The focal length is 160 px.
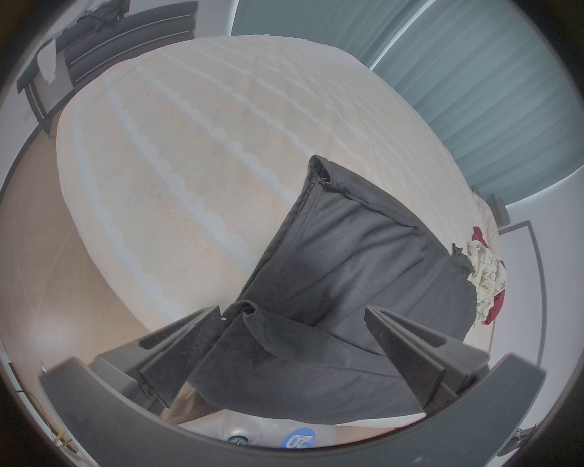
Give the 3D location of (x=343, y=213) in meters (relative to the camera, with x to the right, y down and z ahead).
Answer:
(0.062, -0.024, 0.181)

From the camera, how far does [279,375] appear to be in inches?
4.36

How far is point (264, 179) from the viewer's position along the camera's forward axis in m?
0.165

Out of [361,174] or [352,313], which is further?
[361,174]

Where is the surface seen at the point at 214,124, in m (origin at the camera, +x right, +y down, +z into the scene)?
(-0.096, -0.138, 0.165)

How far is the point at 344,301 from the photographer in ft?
0.494

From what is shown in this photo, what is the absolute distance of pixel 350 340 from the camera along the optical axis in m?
0.142

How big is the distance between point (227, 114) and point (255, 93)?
0.079 metres

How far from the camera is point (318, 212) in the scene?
0.171 meters

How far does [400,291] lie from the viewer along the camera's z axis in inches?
7.45

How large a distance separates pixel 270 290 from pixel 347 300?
3.21 inches

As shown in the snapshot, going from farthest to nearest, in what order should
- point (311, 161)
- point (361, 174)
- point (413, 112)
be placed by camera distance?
point (413, 112) > point (361, 174) > point (311, 161)

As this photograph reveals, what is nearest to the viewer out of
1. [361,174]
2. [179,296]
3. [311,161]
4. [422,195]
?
[179,296]

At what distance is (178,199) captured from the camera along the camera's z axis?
5.05 inches

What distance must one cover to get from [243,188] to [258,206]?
25 millimetres

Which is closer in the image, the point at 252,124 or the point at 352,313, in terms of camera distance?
the point at 352,313

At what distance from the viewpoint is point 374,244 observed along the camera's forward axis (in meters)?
0.191

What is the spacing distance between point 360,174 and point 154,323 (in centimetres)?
31.1

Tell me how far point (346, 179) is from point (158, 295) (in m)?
0.227

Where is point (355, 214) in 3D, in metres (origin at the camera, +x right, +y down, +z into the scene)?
(0.080, -0.024, 0.189)

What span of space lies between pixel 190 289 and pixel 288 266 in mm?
88

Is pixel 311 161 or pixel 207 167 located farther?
pixel 311 161

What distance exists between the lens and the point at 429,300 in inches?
8.36
